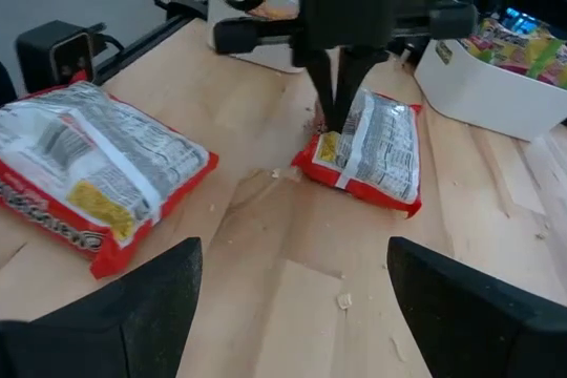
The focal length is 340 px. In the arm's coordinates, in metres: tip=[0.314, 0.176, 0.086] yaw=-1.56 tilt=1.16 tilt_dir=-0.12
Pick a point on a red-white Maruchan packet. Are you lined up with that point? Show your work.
Red-white Maruchan packet: pixel (67, 156)
Where the gripper would land, going straight down: (232, 358)
Error right in the picture ≈ -0.107 m
Error up in the picture ≈ 0.080 m
Picture right, in the arm's axes = (cos(yaw), sin(yaw)) = (cos(-1.56), sin(-1.56)) = (0.011, -1.000)
Picture up, in the arm's axes = (-sin(yaw), cos(yaw)) = (1.000, 0.011)
Move = error right · picture right + error up · picture up = -0.107 · (0.011, -1.000) + 0.080 · (1.000, 0.011) = (0.079, 0.108) m
New position = tip + move = (0.314, 0.176) + (0.079, 0.108) = (0.393, 0.284) m
Length of the move = √(0.079² + 0.108²) = 0.134 m
Lined up (within 0.02 m)? 0.134 ≥ 0.02, so no
